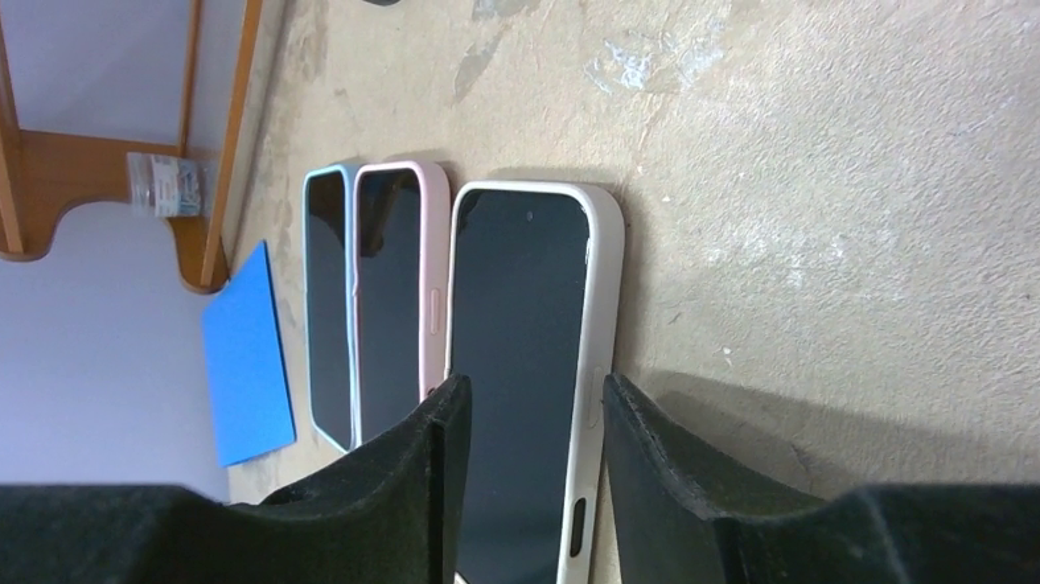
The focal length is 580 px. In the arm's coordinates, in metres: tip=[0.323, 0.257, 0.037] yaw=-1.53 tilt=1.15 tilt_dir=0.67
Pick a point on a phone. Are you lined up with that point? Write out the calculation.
Phone: at (538, 238)
Where the gripper would land, going straight down: (577, 379)
Error right in the picture ≈ -0.015 m
Error up in the picture ≈ 0.040 m
Picture right, in the arm's axes = (cos(yaw), sin(yaw)) = (cos(-1.53), sin(-1.53)) = (0.041, -0.999)
Picture up, in the arm's axes = (-sin(yaw), cos(yaw)) = (0.999, 0.041)
Move = error right · picture right + error up · picture up = -0.015 · (0.041, -0.999) + 0.040 · (0.999, 0.041) = (0.039, 0.017) m
New position = tip + move = (0.323, 0.257) + (0.039, 0.017) = (0.362, 0.274) m
Length of the move = √(0.039² + 0.017²) = 0.043 m
Lined up (within 0.02 m)? 0.043 ≥ 0.02, so no
